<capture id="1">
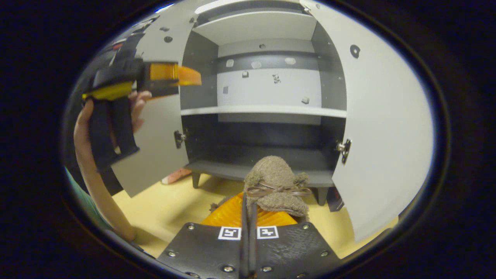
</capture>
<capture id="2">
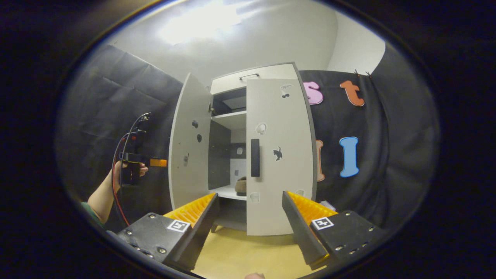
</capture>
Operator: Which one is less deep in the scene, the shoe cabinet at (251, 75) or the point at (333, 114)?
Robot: The shoe cabinet at (251, 75)
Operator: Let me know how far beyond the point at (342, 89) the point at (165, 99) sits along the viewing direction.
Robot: ~147 mm
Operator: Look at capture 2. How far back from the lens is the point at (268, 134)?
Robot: ~435 mm
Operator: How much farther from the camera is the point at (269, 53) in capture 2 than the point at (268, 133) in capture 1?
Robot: 728 mm
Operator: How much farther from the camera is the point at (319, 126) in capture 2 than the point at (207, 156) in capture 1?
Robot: 186 mm
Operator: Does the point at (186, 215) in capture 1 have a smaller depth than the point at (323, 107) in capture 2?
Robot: Yes
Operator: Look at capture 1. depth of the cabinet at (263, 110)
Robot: ~286 mm
